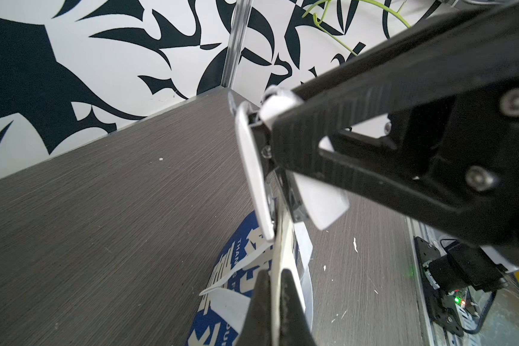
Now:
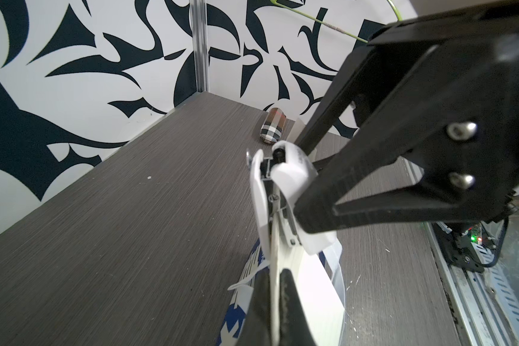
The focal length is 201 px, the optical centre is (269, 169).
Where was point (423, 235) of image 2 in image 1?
[411, 285]
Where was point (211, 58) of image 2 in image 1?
[242, 58]
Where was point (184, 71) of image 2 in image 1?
[214, 63]
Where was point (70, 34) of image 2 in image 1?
[123, 3]
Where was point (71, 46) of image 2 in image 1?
[120, 14]
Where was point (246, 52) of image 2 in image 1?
[277, 62]
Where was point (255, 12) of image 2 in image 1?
[297, 28]
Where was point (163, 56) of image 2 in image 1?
[199, 44]
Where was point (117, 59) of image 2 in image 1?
[158, 37]
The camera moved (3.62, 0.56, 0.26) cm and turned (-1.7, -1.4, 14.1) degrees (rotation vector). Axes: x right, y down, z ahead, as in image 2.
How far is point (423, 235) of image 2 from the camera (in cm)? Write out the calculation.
Same point in image 1: (411, 285)
Lens distortion: small, but non-square pixels can throw off triangulation
Depth by eye ≈ 43.9 cm
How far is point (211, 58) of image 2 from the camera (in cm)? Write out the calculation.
Same point in image 1: (242, 58)
Lens distortion: small, but non-square pixels can throw off triangulation
Depth by eye ≈ 67.8 cm
